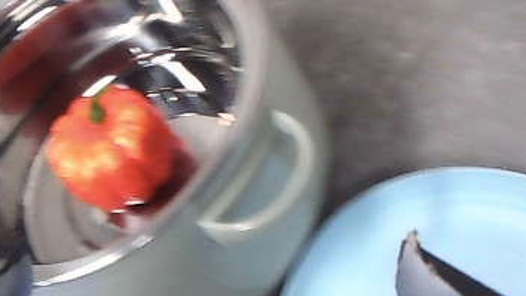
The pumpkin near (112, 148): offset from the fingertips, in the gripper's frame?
0.061 m left; 0.083 m down; 0.254 m forward
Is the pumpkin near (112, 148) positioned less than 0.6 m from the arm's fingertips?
yes
